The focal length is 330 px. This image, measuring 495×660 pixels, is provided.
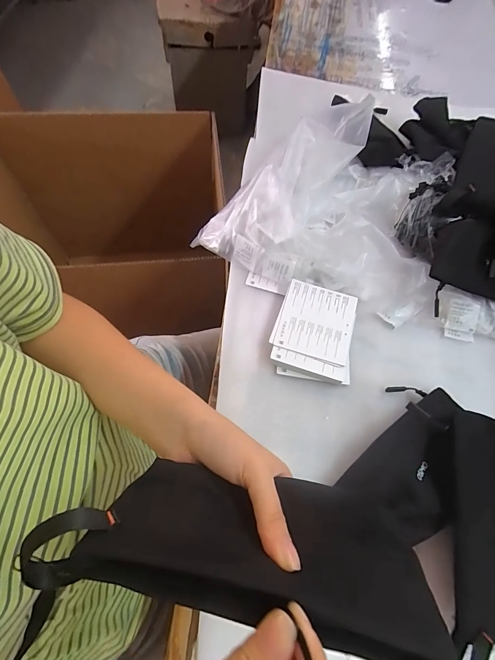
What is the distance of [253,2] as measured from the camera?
130.5 centimetres

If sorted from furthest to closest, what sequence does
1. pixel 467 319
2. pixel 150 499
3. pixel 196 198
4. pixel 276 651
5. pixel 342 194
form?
pixel 196 198
pixel 342 194
pixel 467 319
pixel 150 499
pixel 276 651

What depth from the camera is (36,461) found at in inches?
9.32

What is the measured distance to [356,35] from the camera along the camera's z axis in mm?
795

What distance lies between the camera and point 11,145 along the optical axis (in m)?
0.94

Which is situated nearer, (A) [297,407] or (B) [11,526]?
(B) [11,526]

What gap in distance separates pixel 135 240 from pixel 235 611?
1.13 m

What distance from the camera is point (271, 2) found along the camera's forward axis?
4.841ft

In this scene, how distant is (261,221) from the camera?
45.0cm

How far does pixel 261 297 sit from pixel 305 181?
196 mm

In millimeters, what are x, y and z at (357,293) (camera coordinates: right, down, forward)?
(150, -50, 454)

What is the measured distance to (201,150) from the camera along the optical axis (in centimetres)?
92.3

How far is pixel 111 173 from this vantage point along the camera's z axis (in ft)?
3.31

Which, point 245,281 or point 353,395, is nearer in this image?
point 353,395

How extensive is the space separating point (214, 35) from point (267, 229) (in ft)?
5.04

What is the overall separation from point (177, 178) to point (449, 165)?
2.468 ft

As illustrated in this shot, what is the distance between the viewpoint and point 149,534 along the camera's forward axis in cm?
18.9

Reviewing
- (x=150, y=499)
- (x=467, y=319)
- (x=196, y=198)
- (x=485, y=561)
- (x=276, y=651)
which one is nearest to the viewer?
(x=276, y=651)

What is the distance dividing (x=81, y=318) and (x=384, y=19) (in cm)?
107.7

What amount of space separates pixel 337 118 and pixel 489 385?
17.63 inches

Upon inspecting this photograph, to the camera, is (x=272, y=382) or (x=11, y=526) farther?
(x=272, y=382)

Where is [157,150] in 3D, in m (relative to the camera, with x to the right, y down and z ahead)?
(-0.254, -0.508, 0.946)

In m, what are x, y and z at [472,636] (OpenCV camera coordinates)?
(0.196, 0.266, 0.290)
